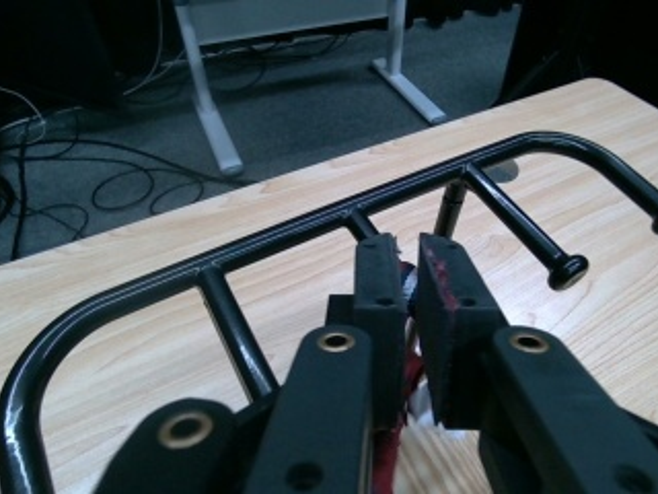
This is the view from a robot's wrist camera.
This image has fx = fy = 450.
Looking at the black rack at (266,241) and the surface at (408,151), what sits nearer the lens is the black rack at (266,241).
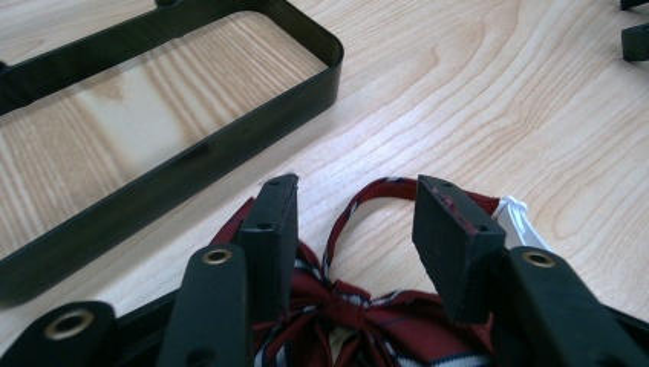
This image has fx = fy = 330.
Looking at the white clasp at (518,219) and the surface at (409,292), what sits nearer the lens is the surface at (409,292).
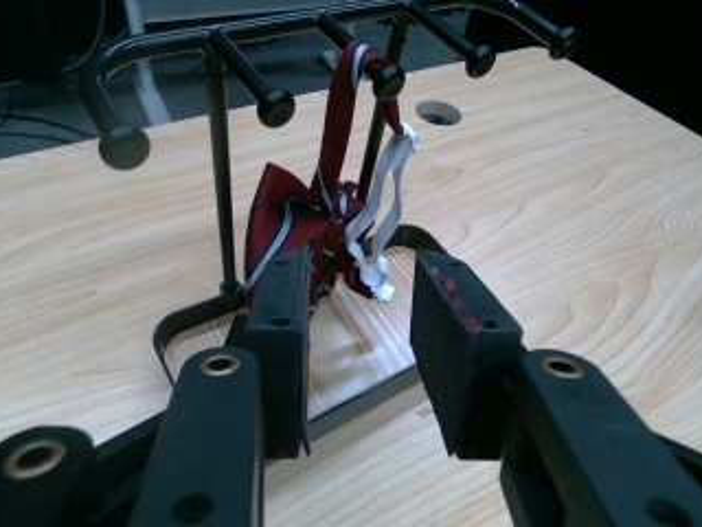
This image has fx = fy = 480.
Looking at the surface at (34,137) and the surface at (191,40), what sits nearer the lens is the surface at (191,40).
